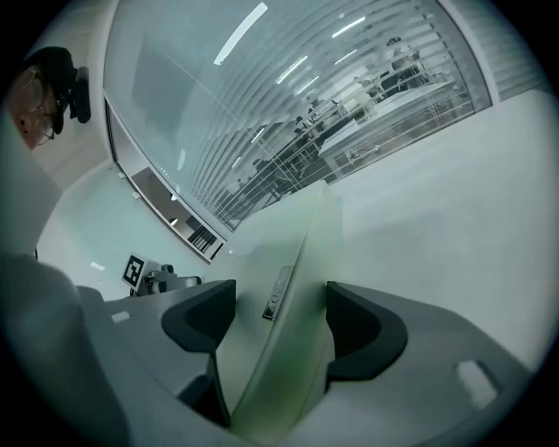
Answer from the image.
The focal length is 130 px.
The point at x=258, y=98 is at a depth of 0.24 meters.
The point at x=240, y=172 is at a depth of 0.41 meters.
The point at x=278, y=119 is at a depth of 0.26 meters.
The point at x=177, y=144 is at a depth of 0.40 meters.
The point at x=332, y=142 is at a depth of 0.26 meters.
